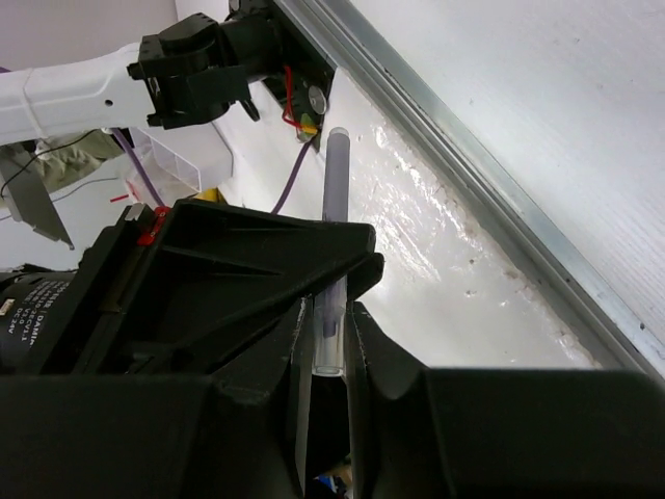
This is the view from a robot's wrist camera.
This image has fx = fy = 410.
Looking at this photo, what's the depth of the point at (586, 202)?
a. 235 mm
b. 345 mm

a

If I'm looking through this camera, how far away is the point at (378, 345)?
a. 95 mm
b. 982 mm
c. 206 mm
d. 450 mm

a

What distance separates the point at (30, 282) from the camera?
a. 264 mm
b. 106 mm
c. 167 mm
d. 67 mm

c

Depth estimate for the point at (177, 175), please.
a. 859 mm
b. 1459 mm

a

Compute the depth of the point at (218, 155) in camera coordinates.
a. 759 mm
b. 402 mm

a

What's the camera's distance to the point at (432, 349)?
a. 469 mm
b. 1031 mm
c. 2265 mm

a

